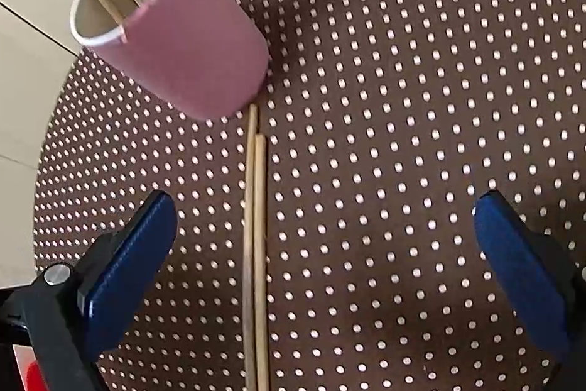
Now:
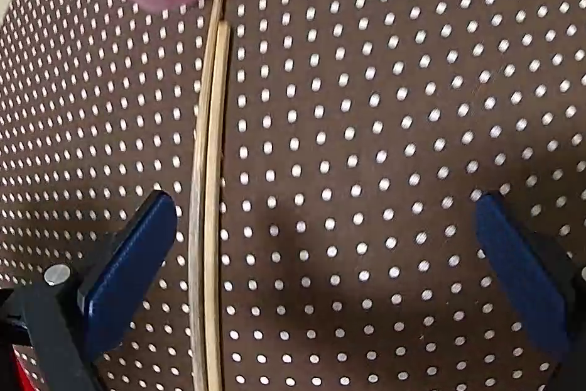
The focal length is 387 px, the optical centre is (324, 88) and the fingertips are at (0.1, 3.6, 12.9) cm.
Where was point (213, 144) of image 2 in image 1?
[258, 231]
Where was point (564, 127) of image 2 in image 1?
[564, 167]
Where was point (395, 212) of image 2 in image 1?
[418, 250]
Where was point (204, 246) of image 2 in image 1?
[255, 308]
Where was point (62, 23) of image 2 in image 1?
[114, 121]
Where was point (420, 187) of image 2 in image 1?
[437, 230]
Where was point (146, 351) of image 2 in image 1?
[206, 390]
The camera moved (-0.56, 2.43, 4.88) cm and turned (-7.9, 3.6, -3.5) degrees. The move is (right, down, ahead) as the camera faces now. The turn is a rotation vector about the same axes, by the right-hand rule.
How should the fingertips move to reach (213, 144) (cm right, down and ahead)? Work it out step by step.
In image 1: (258, 231)
Lens distortion: too large to triangulate
Estimated depth ≈ 16.2 cm
Right of the camera ≈ -4.8 cm
Down from the camera ≈ 2.4 cm
Offset = (right, down, depth) - fingertips = (-4.8, 2.4, 16.2) - (0.1, 3.6, 12.9) = (-4.9, -1.2, 3.3) cm
Between the fingers? no
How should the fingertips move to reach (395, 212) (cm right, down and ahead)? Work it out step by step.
In image 1: (418, 250)
Lens distortion: too large to triangulate
Estimated depth ≈ 14.1 cm
Right of the camera ≈ 2.7 cm
Down from the camera ≈ 4.7 cm
Offset = (right, down, depth) - fingertips = (2.7, 4.7, 14.1) - (0.1, 3.6, 12.9) = (2.6, 1.1, 1.2) cm
Between the fingers? maybe
